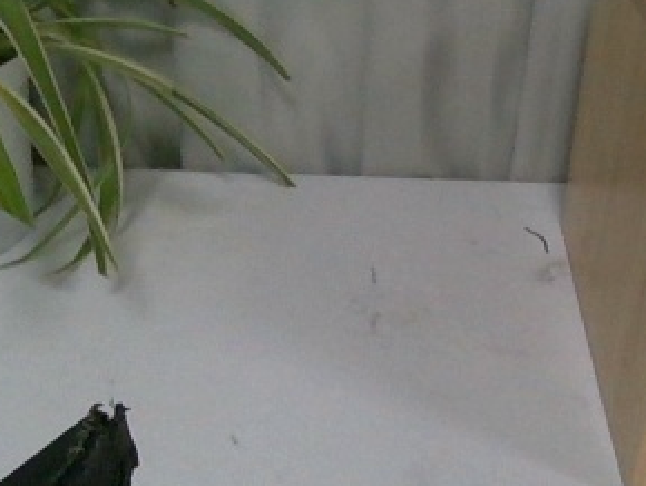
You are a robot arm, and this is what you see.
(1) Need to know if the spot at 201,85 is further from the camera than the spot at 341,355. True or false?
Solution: true
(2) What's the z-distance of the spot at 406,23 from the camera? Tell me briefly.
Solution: I'd say 63.3 centimeters.
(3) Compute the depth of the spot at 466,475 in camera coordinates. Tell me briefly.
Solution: Around 44.1 centimeters.
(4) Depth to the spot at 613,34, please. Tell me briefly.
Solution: Close to 48.8 centimeters.
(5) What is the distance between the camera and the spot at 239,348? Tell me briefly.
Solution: About 53.1 centimeters.
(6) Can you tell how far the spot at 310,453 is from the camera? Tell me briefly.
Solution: Somewhere near 45.7 centimeters.
